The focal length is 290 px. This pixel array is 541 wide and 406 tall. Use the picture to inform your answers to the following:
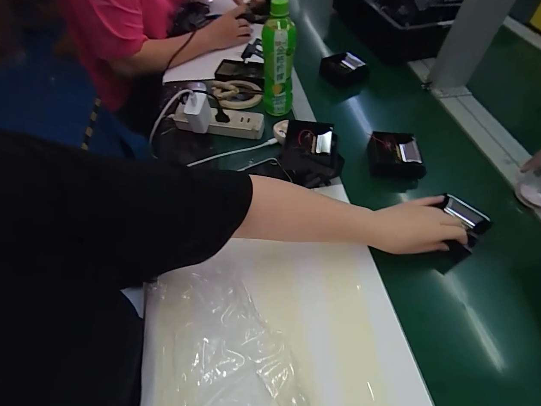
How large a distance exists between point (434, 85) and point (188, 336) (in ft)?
2.381

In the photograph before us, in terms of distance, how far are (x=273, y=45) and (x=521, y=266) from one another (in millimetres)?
540

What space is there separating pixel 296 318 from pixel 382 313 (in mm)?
121

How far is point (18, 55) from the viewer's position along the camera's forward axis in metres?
1.558

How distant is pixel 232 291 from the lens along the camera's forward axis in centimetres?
41.1

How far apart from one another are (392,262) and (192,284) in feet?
1.081

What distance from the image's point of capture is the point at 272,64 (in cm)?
54.2

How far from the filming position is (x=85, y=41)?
64.5cm

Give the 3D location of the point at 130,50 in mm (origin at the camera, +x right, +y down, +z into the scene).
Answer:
(-304, -328, 626)

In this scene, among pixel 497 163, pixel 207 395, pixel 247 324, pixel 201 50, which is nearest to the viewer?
pixel 207 395

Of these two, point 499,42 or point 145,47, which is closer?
point 145,47

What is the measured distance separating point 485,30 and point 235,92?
504 millimetres

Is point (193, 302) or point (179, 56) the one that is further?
point (179, 56)

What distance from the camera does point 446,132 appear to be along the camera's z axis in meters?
0.803

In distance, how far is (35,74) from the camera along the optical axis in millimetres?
1622

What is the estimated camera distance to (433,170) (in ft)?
2.890

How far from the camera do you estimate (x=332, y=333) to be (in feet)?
1.382

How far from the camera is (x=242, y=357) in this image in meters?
0.363

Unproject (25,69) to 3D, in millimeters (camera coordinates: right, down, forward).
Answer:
(-1377, -751, 1598)

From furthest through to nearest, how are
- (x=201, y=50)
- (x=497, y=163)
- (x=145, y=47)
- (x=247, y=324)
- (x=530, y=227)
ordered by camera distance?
(x=201, y=50) > (x=145, y=47) > (x=497, y=163) > (x=530, y=227) > (x=247, y=324)

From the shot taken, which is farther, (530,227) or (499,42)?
(499,42)

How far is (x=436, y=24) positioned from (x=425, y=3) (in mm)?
152

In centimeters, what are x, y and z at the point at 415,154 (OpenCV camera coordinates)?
(27.1, -9.0, 56.3)
